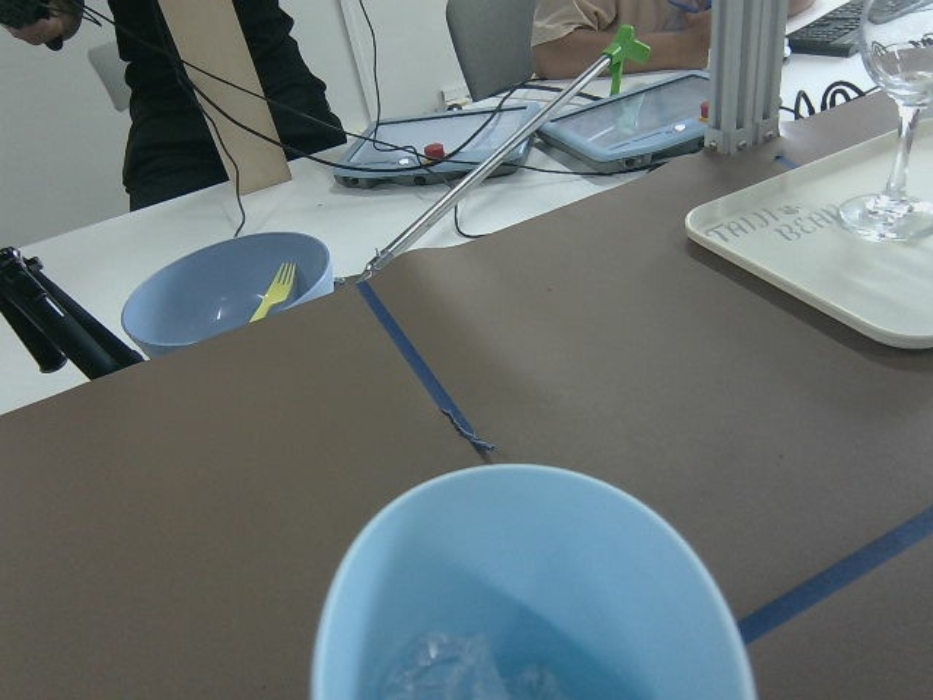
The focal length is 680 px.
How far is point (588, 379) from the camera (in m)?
0.43
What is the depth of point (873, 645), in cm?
26.8
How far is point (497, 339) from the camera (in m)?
0.48
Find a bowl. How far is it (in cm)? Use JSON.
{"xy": [206, 295], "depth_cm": 68.9}
